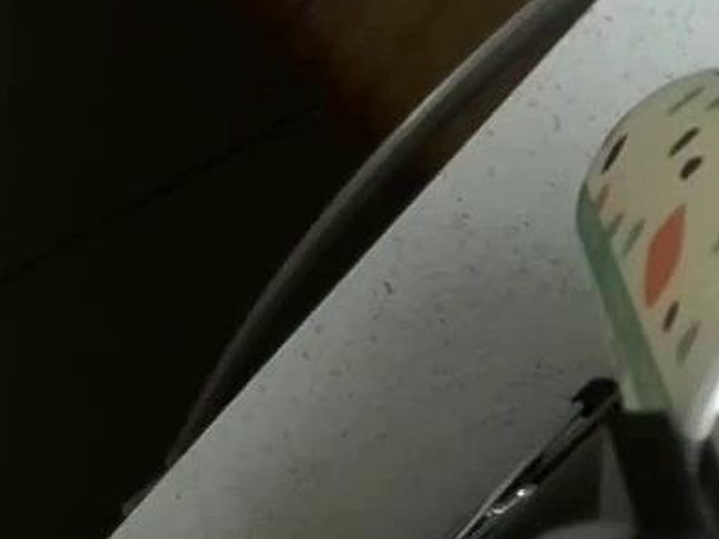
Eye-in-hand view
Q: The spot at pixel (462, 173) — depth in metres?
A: 0.51
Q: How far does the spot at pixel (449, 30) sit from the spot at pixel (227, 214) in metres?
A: 0.36
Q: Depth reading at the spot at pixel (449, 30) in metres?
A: 1.65
